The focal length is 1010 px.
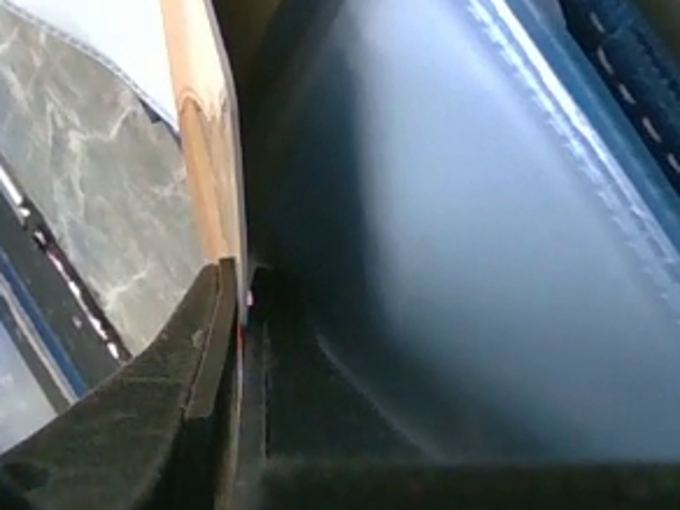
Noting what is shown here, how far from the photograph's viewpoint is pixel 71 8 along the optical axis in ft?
0.538

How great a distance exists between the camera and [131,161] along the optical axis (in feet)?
0.664

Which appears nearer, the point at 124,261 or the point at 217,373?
the point at 217,373

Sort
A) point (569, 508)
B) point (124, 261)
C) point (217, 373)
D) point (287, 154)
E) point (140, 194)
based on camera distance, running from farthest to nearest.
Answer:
point (124, 261) → point (140, 194) → point (287, 154) → point (217, 373) → point (569, 508)

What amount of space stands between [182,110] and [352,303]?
36 mm

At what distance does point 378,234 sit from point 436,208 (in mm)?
12

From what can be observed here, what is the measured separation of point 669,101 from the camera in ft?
0.265

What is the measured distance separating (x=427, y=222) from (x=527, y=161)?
1.8cm

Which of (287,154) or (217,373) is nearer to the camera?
(217,373)

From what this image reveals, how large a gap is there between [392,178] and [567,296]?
0.024m

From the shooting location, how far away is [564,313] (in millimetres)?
98

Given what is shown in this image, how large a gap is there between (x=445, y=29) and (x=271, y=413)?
0.038m

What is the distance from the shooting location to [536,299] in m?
0.100

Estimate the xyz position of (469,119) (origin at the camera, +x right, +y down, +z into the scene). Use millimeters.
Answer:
(12, -13, 96)

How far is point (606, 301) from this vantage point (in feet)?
0.306

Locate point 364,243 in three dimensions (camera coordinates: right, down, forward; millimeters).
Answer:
(3, -2, 119)

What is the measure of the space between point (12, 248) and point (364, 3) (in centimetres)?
26.7

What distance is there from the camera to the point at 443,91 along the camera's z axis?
97 millimetres

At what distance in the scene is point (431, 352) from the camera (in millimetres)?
117

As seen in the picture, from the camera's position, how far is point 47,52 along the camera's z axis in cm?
21.7

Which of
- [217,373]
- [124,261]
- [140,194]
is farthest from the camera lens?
[124,261]

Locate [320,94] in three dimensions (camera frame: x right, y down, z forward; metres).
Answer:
(-0.002, -0.018, 0.114)
